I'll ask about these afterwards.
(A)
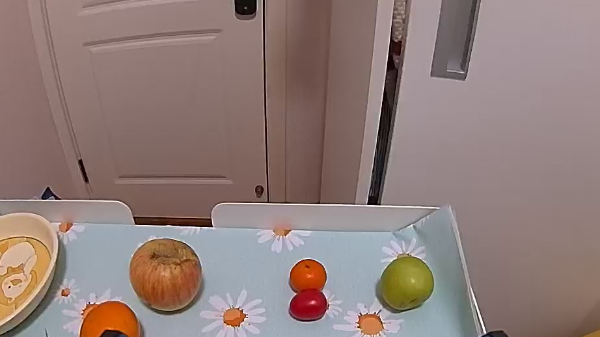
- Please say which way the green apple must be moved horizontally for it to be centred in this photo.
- Left.
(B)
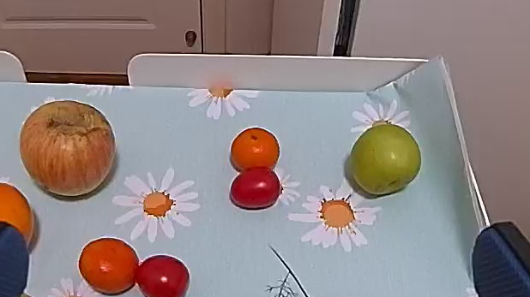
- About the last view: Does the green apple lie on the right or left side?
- Right.
